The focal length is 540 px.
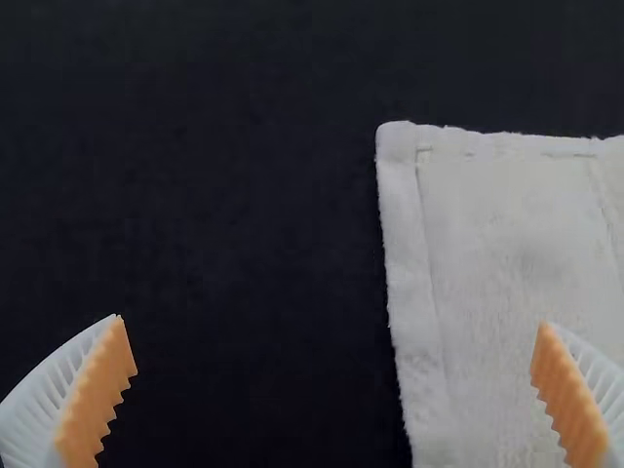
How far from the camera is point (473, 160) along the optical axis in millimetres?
177

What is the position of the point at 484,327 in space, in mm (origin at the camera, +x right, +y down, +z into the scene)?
(43, 24, 149)

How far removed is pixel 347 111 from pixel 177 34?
3.23 inches

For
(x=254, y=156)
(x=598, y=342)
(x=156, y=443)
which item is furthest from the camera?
(x=254, y=156)

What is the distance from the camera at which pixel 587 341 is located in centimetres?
14.8

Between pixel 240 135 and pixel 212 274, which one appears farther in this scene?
pixel 240 135

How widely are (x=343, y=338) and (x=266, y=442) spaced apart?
3.6cm

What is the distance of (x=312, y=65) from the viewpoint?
0.634 ft

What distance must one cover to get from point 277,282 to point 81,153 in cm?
8.7

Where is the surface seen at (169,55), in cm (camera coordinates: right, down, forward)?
(-6.6, -7.5, 19.3)

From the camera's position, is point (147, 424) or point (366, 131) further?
point (366, 131)

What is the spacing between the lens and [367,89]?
189mm

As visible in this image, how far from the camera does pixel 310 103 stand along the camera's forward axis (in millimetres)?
184

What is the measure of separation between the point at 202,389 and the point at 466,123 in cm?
12.7

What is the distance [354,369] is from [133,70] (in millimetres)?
140

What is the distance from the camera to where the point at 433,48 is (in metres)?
0.20

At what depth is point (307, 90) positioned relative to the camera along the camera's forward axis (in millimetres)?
187

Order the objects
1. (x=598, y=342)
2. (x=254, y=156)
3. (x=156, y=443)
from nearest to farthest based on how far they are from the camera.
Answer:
(x=156, y=443)
(x=598, y=342)
(x=254, y=156)

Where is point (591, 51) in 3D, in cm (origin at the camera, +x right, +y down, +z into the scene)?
(12.4, -9.4, 21.8)

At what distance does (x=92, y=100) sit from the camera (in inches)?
7.09

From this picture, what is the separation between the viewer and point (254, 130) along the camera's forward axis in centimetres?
17.7

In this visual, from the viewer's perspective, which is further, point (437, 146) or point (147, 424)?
point (437, 146)
